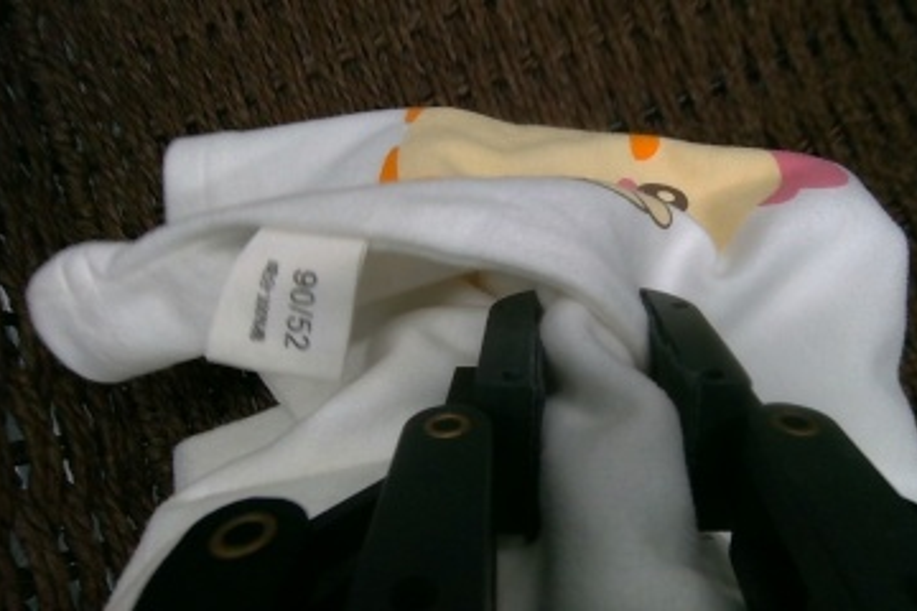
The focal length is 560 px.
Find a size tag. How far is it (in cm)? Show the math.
Position in the image: (284, 316)
Edges: (272, 371), (298, 236)
Size in the image = √((298 - 272)² + (371 - 236)²) = 137 px
True size ≈ 2.9 cm
Distance from the camera = focal length × true size / size in the image = 560 × 2.9 / 137 = 11.9 cm
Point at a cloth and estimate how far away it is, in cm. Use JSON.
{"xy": [497, 210], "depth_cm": 11.3}
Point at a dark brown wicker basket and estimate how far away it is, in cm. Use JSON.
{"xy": [895, 85], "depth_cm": 15.9}
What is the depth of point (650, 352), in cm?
9.4
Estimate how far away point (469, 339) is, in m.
0.110
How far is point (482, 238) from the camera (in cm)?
10.9
